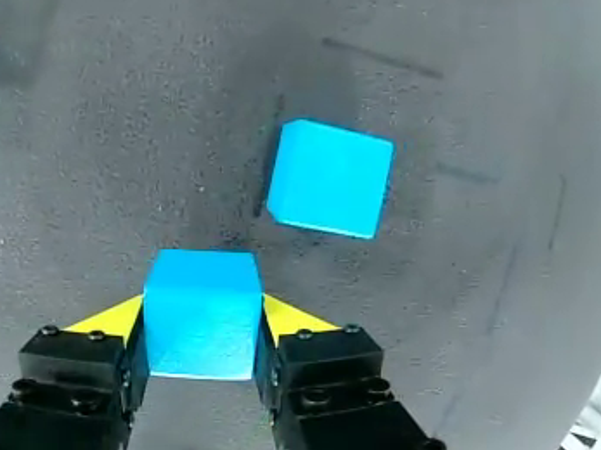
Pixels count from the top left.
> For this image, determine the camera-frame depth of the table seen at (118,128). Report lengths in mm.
113
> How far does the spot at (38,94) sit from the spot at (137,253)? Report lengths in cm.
7.2
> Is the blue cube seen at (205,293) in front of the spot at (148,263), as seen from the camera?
yes
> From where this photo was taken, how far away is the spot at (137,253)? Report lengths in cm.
12.3
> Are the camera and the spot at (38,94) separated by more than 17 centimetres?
no
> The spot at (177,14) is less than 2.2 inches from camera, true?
no
